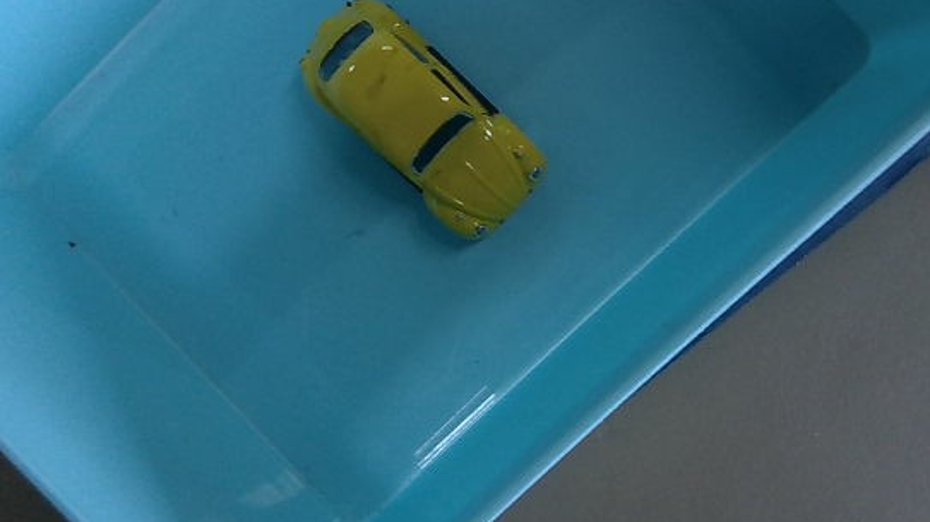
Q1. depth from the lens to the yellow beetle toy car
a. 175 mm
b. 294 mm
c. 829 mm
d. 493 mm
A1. b

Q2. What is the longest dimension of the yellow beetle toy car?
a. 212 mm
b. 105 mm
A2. b

